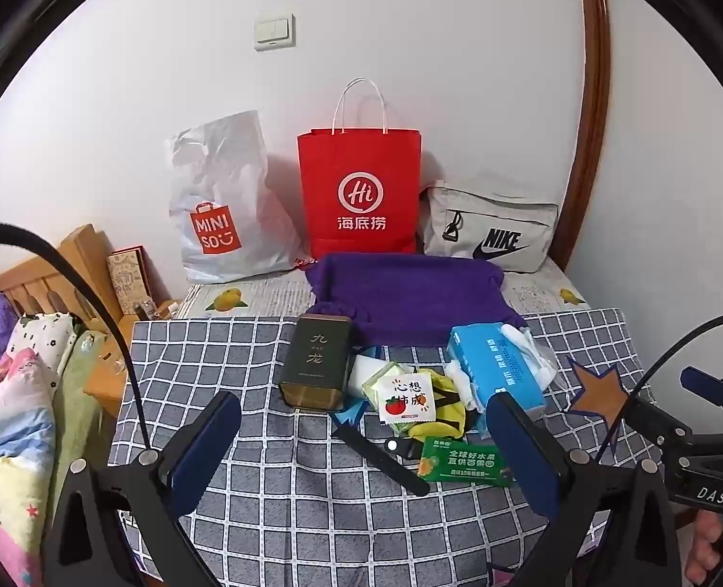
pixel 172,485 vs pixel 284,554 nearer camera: pixel 172,485
